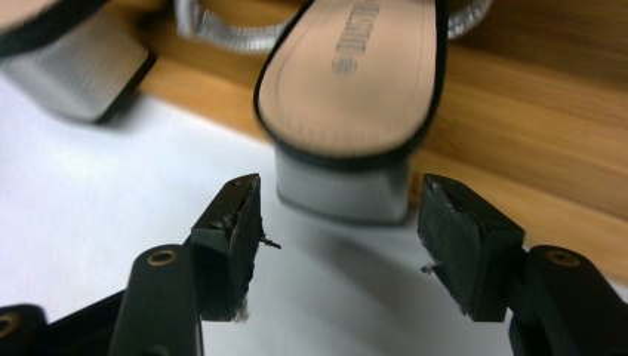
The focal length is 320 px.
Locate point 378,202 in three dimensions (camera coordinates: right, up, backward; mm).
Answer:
(25, -9, -122)

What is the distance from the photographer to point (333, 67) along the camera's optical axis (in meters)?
0.095

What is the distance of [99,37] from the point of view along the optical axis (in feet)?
0.463

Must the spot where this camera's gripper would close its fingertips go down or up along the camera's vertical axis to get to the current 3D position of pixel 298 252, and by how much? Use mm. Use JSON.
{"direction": "down", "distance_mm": 25}

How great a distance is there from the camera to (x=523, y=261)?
0.067 meters

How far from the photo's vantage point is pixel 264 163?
152 mm

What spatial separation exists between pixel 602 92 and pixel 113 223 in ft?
0.751

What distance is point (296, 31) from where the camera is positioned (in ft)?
0.343

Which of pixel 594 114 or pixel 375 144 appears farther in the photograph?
pixel 594 114

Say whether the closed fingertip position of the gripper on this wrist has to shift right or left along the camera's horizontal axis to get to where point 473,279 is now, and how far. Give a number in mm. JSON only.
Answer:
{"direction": "right", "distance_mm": 26}

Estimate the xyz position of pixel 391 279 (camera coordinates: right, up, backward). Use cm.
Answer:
(3.0, -4.0, -12.5)

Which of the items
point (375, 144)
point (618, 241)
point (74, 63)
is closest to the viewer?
point (375, 144)

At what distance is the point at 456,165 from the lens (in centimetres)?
13.0

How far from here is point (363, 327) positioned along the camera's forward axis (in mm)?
120

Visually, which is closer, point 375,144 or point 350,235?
point 375,144

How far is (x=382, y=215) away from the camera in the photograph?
0.128 metres

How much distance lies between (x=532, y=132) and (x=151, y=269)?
151 millimetres

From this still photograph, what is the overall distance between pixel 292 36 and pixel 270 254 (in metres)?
0.085

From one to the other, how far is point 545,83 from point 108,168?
0.215m

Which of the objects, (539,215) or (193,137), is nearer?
(539,215)

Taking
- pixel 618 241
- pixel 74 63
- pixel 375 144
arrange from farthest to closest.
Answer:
pixel 74 63, pixel 618 241, pixel 375 144

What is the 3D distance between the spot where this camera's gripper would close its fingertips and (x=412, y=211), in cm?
4.0

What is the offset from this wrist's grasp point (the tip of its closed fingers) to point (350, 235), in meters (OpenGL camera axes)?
(0.006, -0.017, -0.022)

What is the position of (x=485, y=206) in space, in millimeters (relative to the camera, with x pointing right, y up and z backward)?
(40, -7, -75)

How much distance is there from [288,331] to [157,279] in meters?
0.078

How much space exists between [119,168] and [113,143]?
0.017m

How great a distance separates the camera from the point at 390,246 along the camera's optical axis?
13.0 cm
